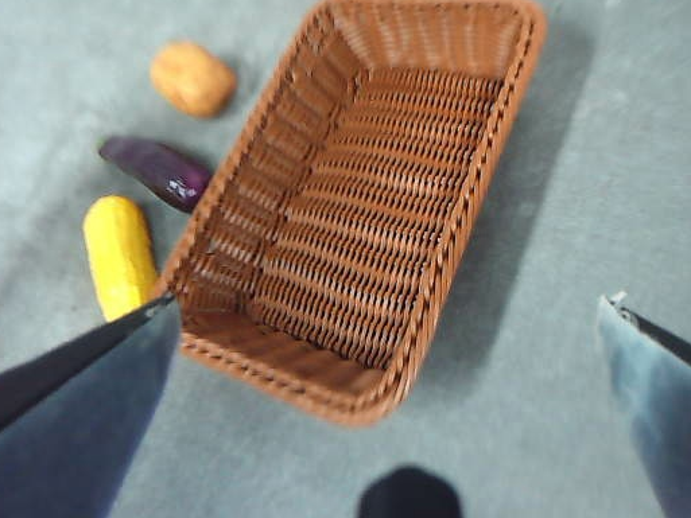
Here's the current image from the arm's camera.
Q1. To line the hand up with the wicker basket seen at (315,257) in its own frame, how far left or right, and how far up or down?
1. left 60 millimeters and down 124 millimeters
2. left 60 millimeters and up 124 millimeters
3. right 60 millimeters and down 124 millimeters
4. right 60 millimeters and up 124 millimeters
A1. 1

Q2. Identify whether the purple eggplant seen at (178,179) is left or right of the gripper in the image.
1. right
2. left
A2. 2

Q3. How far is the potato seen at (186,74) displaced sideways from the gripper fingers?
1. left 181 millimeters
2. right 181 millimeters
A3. 1

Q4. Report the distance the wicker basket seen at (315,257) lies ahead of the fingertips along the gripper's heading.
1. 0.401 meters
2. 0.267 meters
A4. 2

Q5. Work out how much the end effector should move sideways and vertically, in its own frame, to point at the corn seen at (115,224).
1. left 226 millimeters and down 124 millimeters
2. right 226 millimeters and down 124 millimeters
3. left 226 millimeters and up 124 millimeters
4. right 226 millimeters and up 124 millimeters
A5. 1

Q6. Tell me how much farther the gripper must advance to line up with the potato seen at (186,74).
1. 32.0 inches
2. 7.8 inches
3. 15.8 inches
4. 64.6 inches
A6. 3

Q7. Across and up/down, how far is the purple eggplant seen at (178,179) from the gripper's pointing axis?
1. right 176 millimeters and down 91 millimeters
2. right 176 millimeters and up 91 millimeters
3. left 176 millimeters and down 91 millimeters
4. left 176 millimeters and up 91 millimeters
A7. 3

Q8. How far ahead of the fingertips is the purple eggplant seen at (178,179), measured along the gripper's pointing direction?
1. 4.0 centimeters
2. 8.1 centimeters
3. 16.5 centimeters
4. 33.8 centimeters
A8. 4

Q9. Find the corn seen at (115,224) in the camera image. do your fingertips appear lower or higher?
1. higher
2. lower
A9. 2

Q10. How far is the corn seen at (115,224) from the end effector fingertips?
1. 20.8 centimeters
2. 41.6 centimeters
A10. 2

